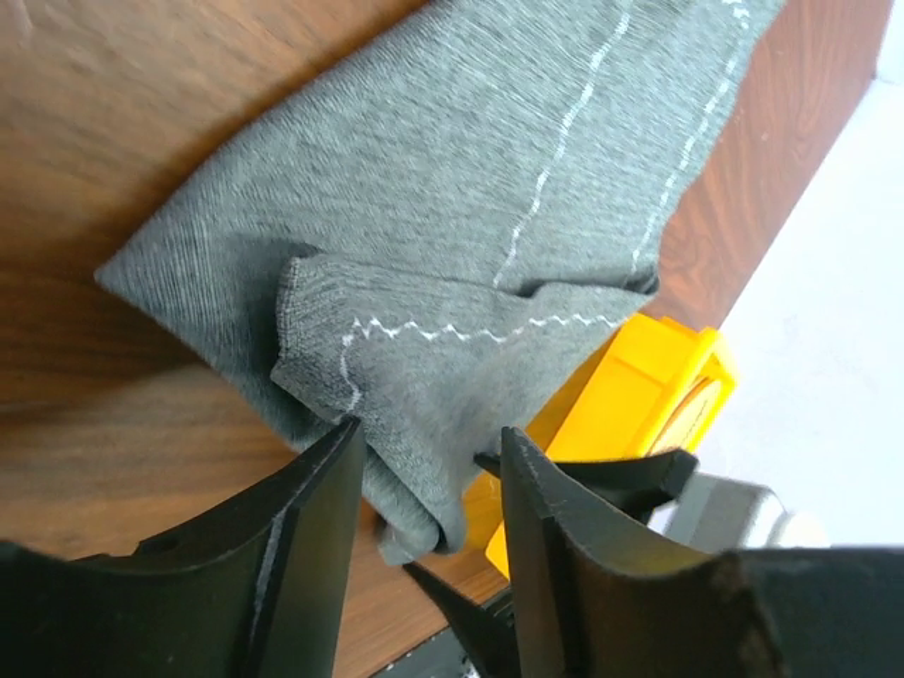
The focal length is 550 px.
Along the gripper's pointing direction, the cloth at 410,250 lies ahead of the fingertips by 5.7 centimetres.
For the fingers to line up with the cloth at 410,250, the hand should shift 0.7 centimetres to the left.
